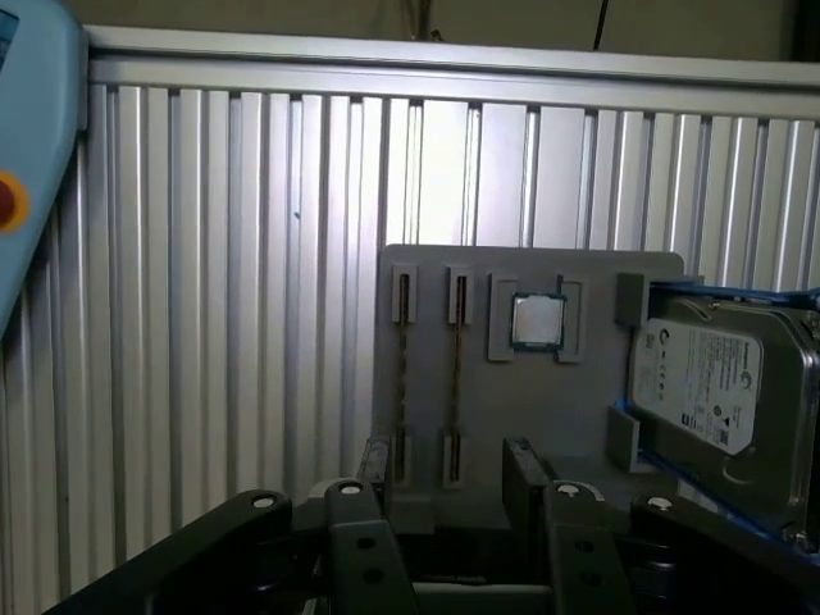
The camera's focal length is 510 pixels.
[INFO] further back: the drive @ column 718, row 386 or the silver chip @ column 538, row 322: The silver chip.
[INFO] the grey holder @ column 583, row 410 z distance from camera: 34.8 centimetres.
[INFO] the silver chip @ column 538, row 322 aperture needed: 3.4 centimetres.
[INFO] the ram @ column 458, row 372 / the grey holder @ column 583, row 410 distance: 9.2 centimetres.
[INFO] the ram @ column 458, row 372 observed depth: 34.0 centimetres.
